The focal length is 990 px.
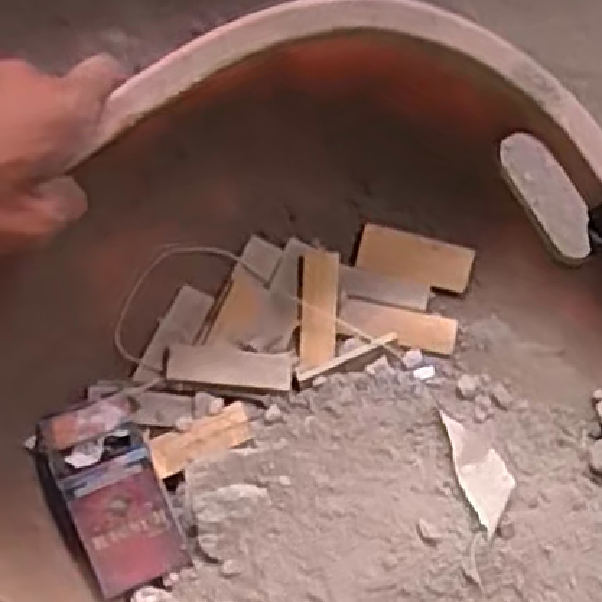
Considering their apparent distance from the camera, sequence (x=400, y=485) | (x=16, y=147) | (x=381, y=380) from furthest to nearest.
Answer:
(x=381, y=380) → (x=400, y=485) → (x=16, y=147)

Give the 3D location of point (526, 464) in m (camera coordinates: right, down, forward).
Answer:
(0.127, 0.092, 0.543)

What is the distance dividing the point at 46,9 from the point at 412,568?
64.5 cm

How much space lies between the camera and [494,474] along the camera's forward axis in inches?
20.65

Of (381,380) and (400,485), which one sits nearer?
(400,485)

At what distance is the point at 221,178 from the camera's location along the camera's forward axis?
23.01 inches

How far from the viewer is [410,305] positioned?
60.1 cm

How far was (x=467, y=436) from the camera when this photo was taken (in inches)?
21.30

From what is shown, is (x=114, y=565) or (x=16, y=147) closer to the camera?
(x=16, y=147)

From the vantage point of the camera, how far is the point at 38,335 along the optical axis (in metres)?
0.56

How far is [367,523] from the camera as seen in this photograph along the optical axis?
19.81 inches

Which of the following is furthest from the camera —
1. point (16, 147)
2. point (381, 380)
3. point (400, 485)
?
point (381, 380)

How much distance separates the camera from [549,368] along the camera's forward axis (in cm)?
59.1

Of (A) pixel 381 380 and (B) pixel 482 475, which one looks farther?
(A) pixel 381 380

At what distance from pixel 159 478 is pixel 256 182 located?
18.0cm

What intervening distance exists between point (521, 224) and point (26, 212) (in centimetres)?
30.1

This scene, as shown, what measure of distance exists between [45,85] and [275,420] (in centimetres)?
22.6

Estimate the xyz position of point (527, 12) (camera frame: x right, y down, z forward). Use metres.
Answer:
(0.172, -0.215, 0.763)

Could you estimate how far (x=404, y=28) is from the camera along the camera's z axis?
517 millimetres

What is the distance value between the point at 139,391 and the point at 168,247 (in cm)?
8.5

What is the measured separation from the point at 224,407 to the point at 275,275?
85 mm

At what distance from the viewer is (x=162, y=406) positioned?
0.58m

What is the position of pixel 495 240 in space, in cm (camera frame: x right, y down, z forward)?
(12.0, -3.6, 60.8)
